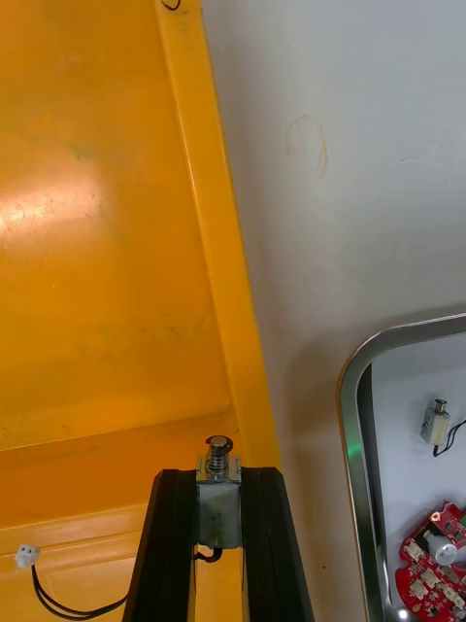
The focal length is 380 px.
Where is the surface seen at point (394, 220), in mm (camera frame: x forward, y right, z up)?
(221, 100, 47)

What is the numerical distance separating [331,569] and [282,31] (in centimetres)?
34.9

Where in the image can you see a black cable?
(26, 557)

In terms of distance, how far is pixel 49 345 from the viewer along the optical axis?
0.759 feet

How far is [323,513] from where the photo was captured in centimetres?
26.5

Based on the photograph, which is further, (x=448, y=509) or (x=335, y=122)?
(x=448, y=509)

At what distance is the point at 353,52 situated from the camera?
0.201 metres

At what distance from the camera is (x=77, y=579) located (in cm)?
26.8

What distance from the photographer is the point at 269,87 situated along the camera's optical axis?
0.204 meters

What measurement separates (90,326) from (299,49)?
0.634ft

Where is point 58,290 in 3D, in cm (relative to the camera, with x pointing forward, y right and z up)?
(22.4, -9.7, 0.7)

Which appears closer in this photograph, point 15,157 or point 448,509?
point 15,157

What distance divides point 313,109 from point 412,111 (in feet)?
0.181

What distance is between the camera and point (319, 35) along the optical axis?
0.652ft

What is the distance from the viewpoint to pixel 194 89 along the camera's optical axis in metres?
0.143

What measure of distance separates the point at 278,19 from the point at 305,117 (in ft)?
0.164

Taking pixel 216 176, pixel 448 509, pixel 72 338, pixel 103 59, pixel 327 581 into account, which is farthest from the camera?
pixel 327 581

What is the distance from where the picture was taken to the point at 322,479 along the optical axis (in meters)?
0.259
